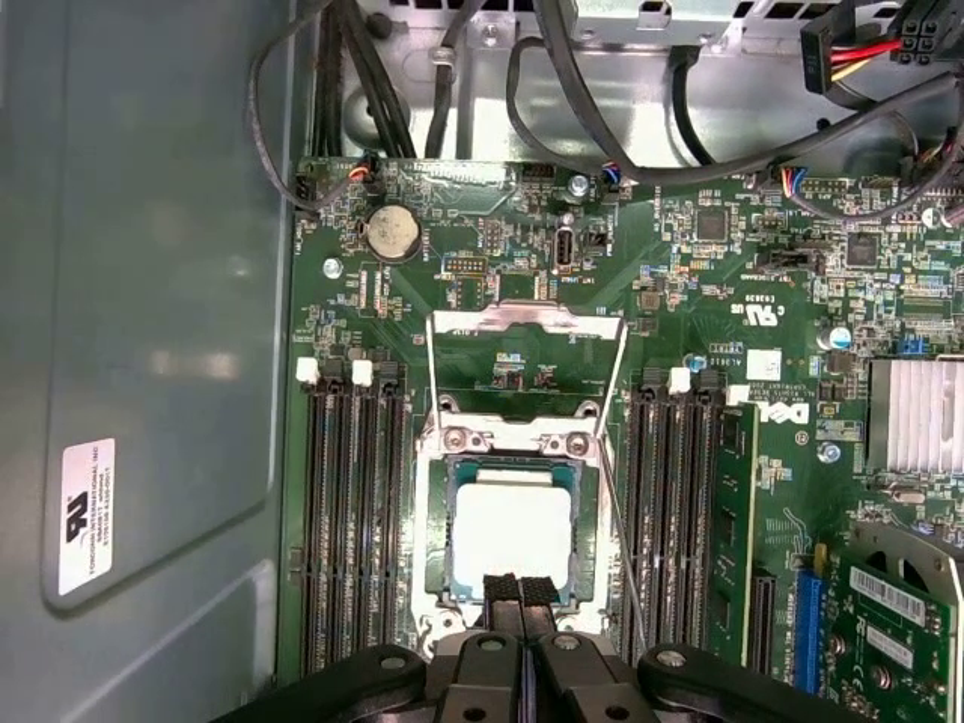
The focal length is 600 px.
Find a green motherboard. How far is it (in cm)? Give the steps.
Pixel: (523, 342)
Edge pixels: (286, 415), (896, 453)
Size in pixels = √((896 − 286)² + (453 − 415)²) = 611 px
Actual size ≈ 23.1 cm
Depth = focal length × actual size / size in pixels = 600 × 23.1 / 611 = 22.7 cm
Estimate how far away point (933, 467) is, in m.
0.22
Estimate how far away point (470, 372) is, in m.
0.23
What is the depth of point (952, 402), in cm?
21.9
